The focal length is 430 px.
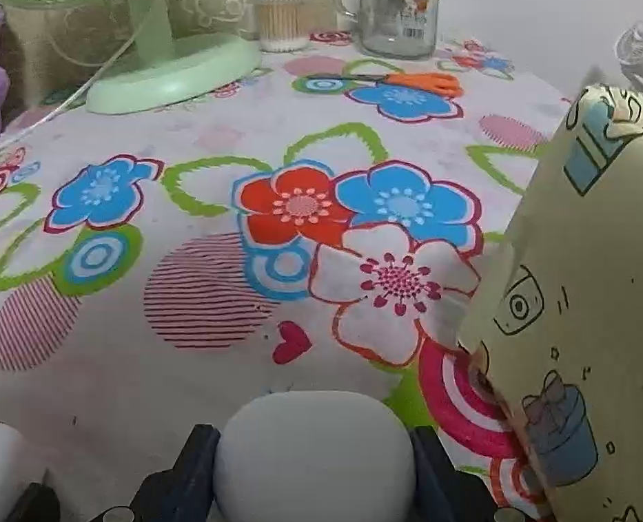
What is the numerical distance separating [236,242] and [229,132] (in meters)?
0.113

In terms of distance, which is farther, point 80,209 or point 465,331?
point 80,209

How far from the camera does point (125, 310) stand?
16.0 centimetres

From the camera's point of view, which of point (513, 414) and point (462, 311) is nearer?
point (513, 414)

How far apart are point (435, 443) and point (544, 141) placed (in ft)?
0.801

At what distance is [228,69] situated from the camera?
0.340 m

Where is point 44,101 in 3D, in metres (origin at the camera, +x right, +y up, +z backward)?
(-0.314, 0.200, -0.392)

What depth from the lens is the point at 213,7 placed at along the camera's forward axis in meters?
0.422

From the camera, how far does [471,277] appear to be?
0.168 meters

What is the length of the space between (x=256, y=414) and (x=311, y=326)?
50 millimetres

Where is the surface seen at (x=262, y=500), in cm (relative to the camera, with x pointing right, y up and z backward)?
(-1.4, -5.7, -9.0)

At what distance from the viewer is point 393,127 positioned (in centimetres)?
26.4

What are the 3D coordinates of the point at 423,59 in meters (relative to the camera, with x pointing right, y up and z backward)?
(0.100, 0.203, -0.380)

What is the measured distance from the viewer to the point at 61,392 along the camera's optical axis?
133 mm

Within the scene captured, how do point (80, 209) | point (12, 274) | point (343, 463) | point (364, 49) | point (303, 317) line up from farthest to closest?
point (364, 49)
point (80, 209)
point (12, 274)
point (303, 317)
point (343, 463)

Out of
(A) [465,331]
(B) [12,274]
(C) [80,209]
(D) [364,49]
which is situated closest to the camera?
(A) [465,331]

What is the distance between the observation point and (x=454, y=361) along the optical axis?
13.9cm

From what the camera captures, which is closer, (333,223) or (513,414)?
(513,414)

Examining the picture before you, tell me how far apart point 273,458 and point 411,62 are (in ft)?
1.248

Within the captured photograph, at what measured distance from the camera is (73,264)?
18.3cm

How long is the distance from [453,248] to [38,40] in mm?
505

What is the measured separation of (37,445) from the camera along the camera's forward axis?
116mm

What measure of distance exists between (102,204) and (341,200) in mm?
134
